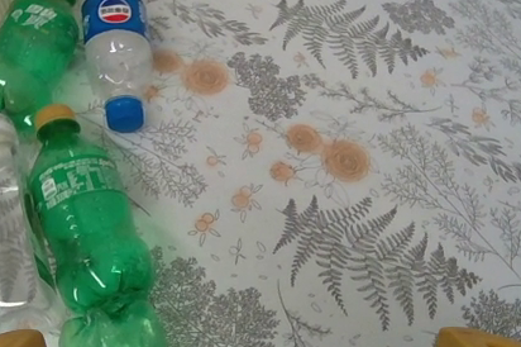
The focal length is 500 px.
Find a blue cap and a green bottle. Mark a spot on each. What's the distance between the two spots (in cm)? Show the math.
Blue cap: pixel (123, 110), depth ≈ 39.5 cm
Green bottle: pixel (32, 47), depth ≈ 39.2 cm
Difference in the image plane ≈ 8.7 cm
Depth difference = 39.5 - 39.2 = 0.3 cm
Total distance = sqrt(difference in the image plane^2 + depth difference^2) = sqrt(8.7^2 + 0.3^2) = 8.7 cm
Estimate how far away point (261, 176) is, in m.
0.41
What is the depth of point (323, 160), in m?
0.42
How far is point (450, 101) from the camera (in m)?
0.46
